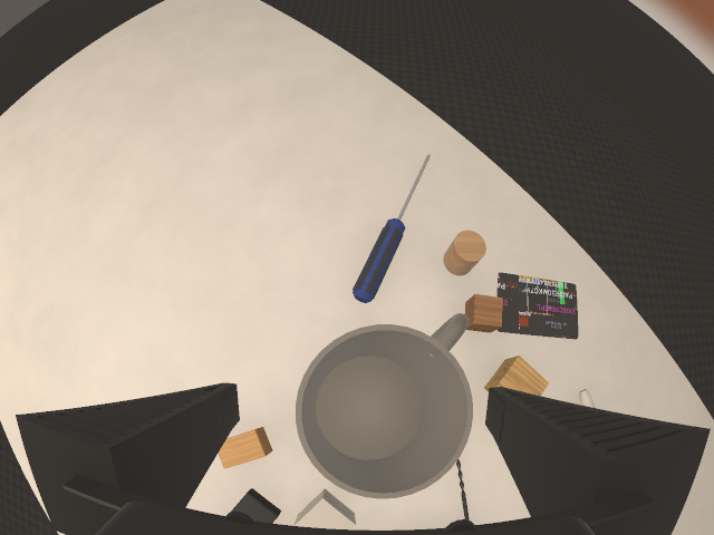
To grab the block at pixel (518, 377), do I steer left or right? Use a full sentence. Relative to the gripper, the block at pixel (518, 377) is on the right.
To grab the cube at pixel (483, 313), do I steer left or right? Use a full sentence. Relative to the gripper, the cube at pixel (483, 313) is on the right.
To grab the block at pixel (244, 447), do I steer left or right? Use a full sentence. Relative to the gripper, the block at pixel (244, 447) is on the left.
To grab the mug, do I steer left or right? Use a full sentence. Relative to the gripper, the mug is on the right.
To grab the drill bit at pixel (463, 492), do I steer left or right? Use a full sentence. Relative to the gripper, the drill bit at pixel (463, 492) is on the right.
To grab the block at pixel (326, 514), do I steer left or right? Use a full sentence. Relative to the gripper, the block at pixel (326, 514) is on the left.
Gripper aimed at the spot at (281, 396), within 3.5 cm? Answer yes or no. no
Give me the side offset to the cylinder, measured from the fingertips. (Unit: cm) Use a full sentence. Laterally, the cylinder lies away from the gripper tips by 7.6 cm to the right.
